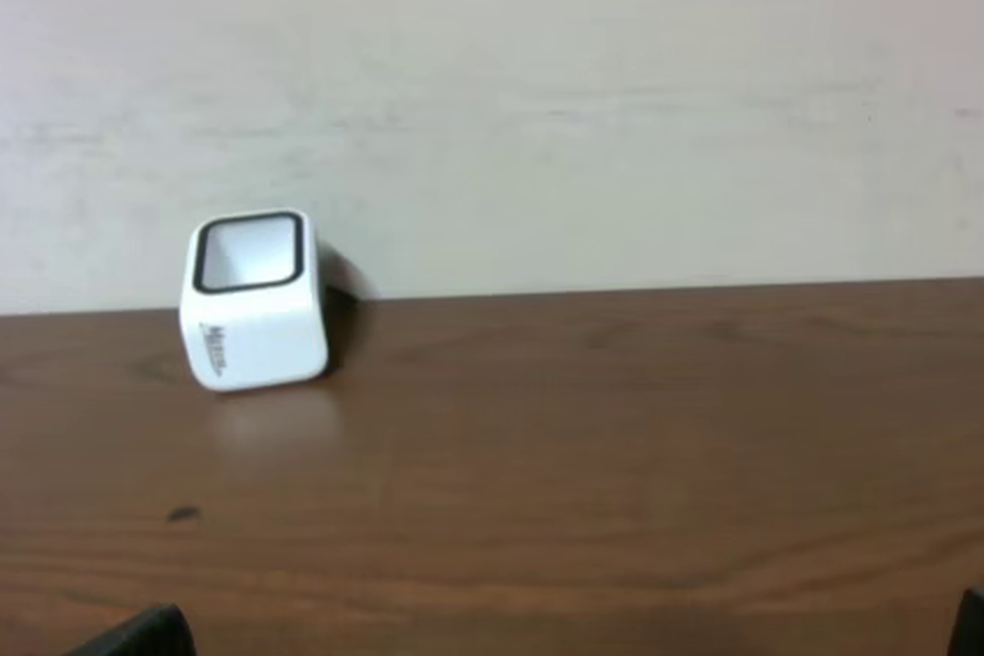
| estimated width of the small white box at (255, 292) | 8.7 centimeters |
